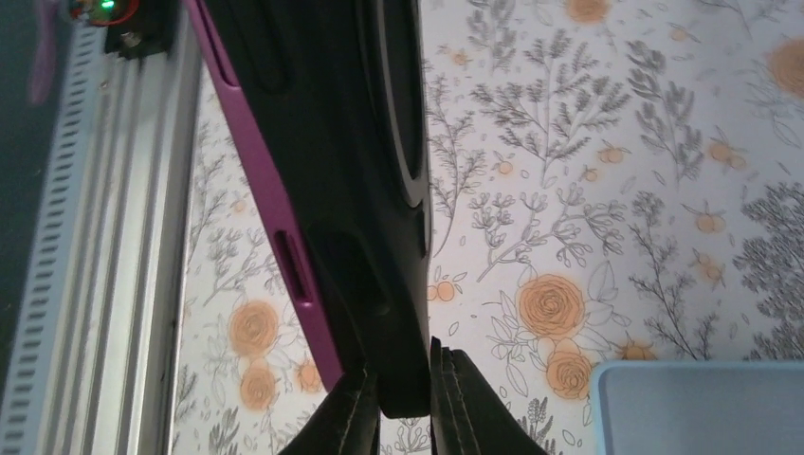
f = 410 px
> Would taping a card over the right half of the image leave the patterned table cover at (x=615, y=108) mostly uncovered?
no
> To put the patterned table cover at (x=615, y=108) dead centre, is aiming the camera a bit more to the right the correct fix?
yes
